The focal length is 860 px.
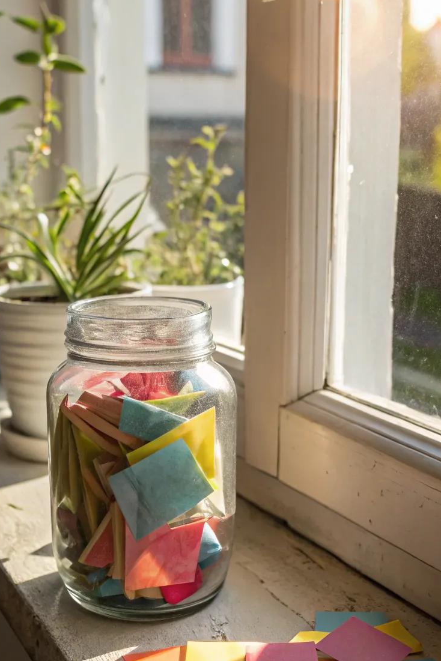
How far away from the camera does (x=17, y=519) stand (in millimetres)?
746

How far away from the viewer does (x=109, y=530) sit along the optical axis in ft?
1.84

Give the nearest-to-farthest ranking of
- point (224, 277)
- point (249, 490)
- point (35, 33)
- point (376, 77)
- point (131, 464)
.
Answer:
point (131, 464) < point (376, 77) < point (249, 490) < point (224, 277) < point (35, 33)

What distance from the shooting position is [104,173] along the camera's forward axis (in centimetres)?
129

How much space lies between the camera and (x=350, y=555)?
0.67 metres

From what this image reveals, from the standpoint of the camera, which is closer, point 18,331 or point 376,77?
point 376,77

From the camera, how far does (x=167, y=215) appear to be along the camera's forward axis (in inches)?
46.2

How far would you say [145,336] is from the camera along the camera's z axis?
1.94ft

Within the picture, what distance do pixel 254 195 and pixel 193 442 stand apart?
265 millimetres

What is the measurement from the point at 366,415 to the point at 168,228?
58cm

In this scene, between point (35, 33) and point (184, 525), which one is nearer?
point (184, 525)

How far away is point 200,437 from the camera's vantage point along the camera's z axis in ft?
1.90

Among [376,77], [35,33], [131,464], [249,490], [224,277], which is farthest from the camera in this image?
[35,33]

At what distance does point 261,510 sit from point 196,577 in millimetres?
214

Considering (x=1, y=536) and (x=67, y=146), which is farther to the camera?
(x=67, y=146)

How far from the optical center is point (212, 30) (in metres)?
1.08

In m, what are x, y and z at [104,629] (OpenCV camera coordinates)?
(-0.08, 0.20, 0.57)

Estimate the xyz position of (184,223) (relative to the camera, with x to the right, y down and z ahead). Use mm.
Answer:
(-46, -135, 1092)

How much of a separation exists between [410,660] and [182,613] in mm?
155

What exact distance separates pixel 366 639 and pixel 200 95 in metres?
0.75

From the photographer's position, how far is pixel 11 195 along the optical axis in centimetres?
125

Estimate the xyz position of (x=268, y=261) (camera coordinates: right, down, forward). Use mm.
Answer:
(41, -59, 740)

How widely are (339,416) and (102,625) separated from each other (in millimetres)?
241
